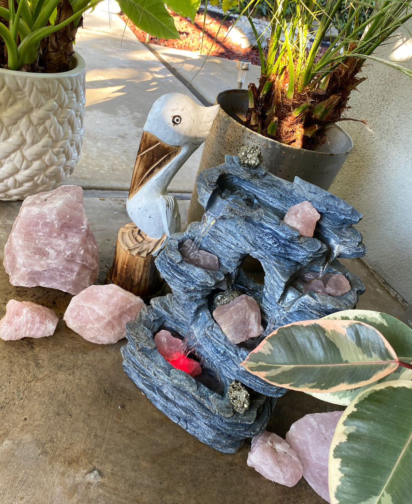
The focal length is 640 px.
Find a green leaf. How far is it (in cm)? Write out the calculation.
Pixel: (323, 356)
Endpoints: (243, 362), (394, 353)
Size in pixels = √((394 - 243)² + (362 - 353)²) = 151 px
True size ≈ 15.7 cm
Depth = focal length × true size / size in pixels = 640 × 15.7 / 151 = 66.5 cm
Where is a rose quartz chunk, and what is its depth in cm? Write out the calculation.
Pixel: (53, 243)
Endpoints: (50, 286), (58, 187)
Size in pixels = √((58 - 50)² + (286 - 187)²) = 99 px
True size ≈ 14.9 cm
Depth = focal length × true size / size in pixels = 640 × 14.9 / 99 = 96.3 cm
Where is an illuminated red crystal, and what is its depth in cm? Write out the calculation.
Pixel: (176, 353)
Endpoints: (156, 334), (196, 374)
Size in pixels = √((196 - 156)² + (374 - 334)²) = 57 px
True size ≈ 8.1 cm
Depth = focal length × true size / size in pixels = 640 × 8.1 / 57 = 90.9 cm
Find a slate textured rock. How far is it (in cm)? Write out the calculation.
Pixel: (275, 297)
Endpoints: (174, 420), (299, 180)
Size in pixels = √((299 - 174)² + (420 - 180)²) = 271 px
True size ≈ 34.9 cm
Depth = focal length × true size / size in pixels = 640 × 34.9 / 271 = 82.4 cm
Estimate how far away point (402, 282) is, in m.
1.25
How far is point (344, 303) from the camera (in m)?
0.77
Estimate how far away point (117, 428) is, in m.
0.86
